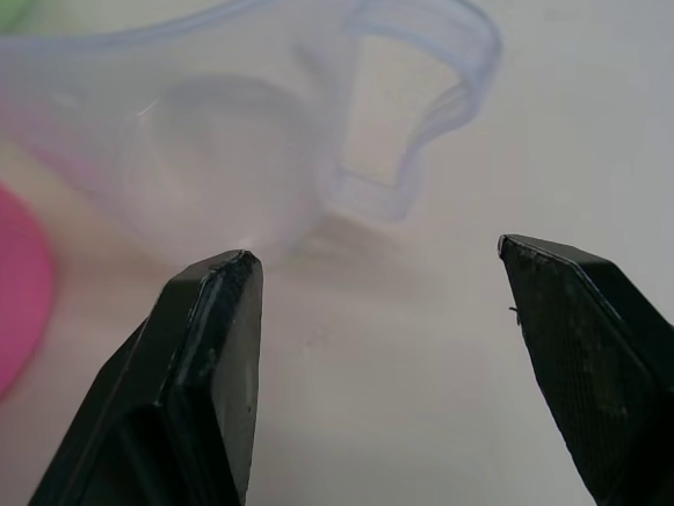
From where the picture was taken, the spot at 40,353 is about 14 centimeters away.
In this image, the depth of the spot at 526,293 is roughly 9 centimeters.
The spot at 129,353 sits 6 centimeters from the camera.
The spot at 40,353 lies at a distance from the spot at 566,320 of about 15 centimeters.
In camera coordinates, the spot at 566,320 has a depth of 7 centimeters.
